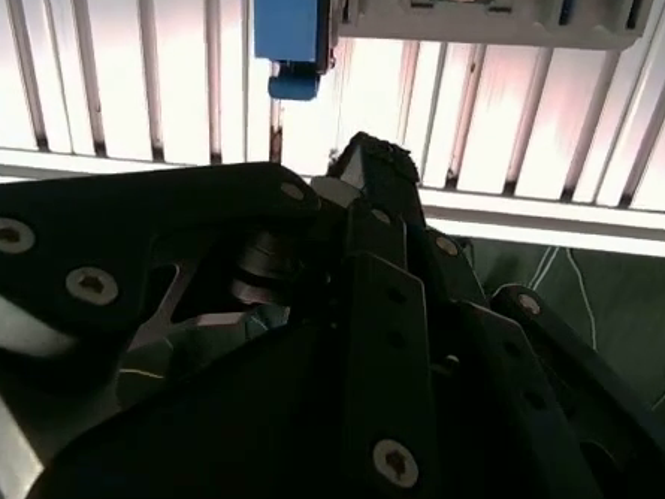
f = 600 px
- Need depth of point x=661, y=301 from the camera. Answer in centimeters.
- 151.4 cm.
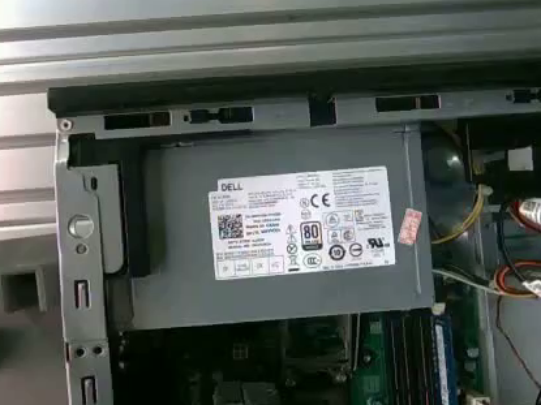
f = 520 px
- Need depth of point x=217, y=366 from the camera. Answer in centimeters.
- 34.7 cm.
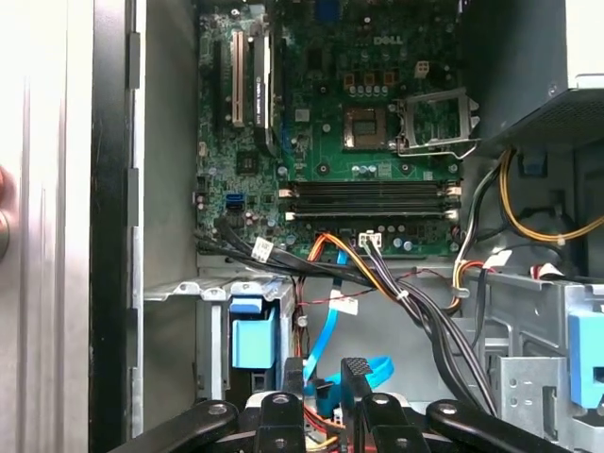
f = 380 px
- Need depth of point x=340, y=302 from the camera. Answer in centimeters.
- 29.9 cm.
